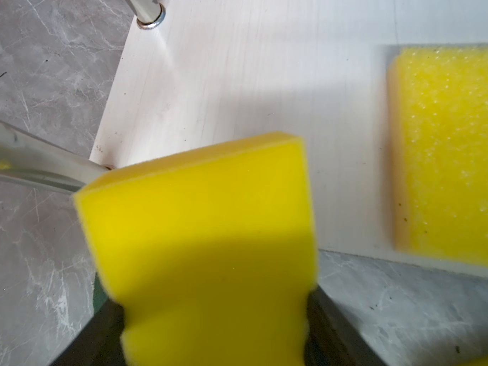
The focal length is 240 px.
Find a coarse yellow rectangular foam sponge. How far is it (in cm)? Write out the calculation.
Location: (480, 104)
Endpoints: (480, 47), (480, 265)
Size in the image = 265 − 47 = 218 px
Real size ≈ 11.3 cm
Distance from the camera = focal length × real size ÷ size in the image = 240 × 11.3 ÷ 218 = 12.4 cm
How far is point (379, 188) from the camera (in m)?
0.148
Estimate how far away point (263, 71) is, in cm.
19.2
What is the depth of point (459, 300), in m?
0.173
